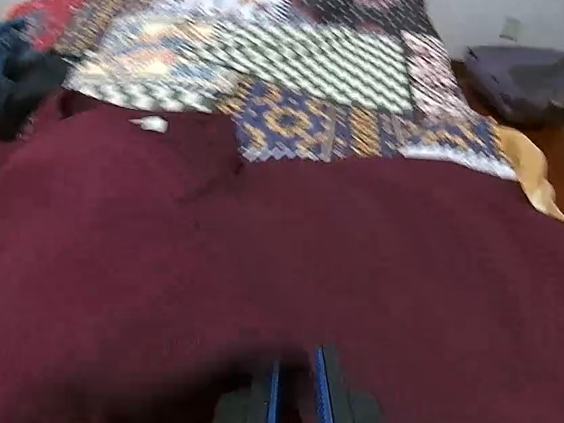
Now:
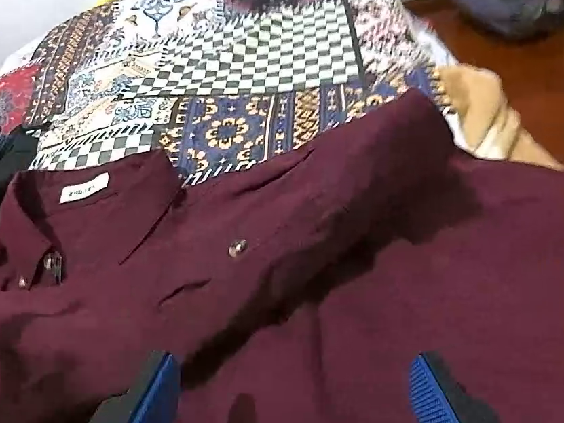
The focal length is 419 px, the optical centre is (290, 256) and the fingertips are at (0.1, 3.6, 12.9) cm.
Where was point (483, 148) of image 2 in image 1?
[534, 202]
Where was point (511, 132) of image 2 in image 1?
[549, 197]
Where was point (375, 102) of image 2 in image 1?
[430, 139]
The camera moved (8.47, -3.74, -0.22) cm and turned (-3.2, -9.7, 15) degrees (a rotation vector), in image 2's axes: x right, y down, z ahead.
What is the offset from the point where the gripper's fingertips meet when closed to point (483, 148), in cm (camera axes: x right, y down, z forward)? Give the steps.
Same point in image 1: (534, 202)
Lens distortion: too large to triangulate
Depth ~ 24.5 cm
Right of the camera ~ 12.6 cm
Down from the camera ~ -7.1 cm
From the fingertips = (right, down, depth) - fingertips = (12.6, -7.1, 24.5) - (0.1, 3.6, 12.9) = (12.5, -10.7, 11.6) cm
Would the fingertips close on that exact spot? no
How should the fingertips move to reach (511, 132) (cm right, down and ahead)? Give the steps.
Same point in image 1: (549, 197)
Lens distortion: too large to triangulate
Depth ~ 25.9 cm
Right of the camera ~ 15.8 cm
Down from the camera ~ -8.9 cm
From the fingertips = (right, down, depth) - fingertips = (15.8, -8.9, 25.9) - (0.1, 3.6, 12.9) = (15.7, -12.5, 13.0) cm
Would the fingertips close on that exact spot? no
